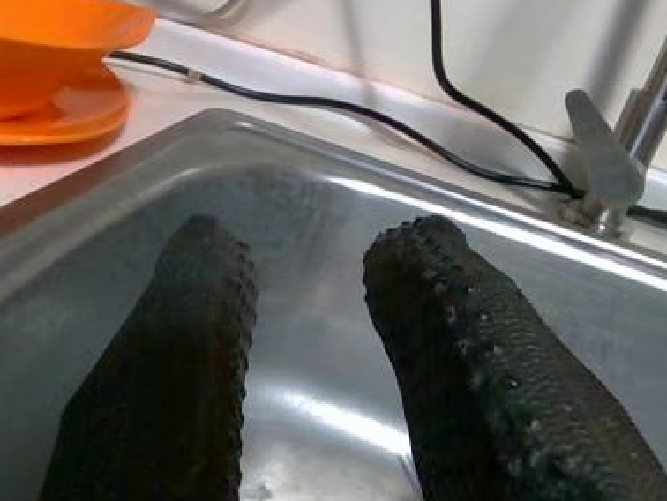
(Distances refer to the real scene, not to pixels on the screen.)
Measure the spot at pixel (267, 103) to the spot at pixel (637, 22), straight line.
approx. 25.5 centimeters

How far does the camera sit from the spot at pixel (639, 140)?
approx. 42.6 centimeters

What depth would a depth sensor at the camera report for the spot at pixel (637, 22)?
approx. 46.4 centimeters

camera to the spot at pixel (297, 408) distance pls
approx. 45.3 centimeters

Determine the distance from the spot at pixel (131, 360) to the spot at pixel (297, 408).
approx. 39.3 centimeters

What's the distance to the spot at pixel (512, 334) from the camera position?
approx. 7.4 centimeters

